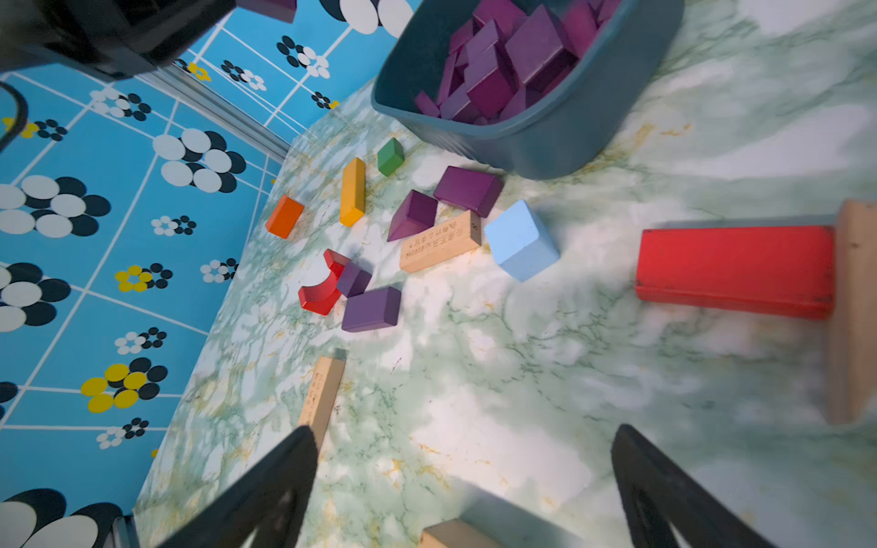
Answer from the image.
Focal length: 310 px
Query: please estimate depth for the purple cube at (x=372, y=309)
Result: It's about 25 centimetres away.
Query: How wide does the purple cube at (x=372, y=309) measure?
Result: 3 centimetres
Query: Before the grasp: does the purple bar at (x=467, y=189) fit within a 1.7 centimetres grip aperture? (yes/no)
Result: No
Query: What is the distance between the camera and the purple bar at (x=467, y=189)?
Result: I'd say 24 centimetres.
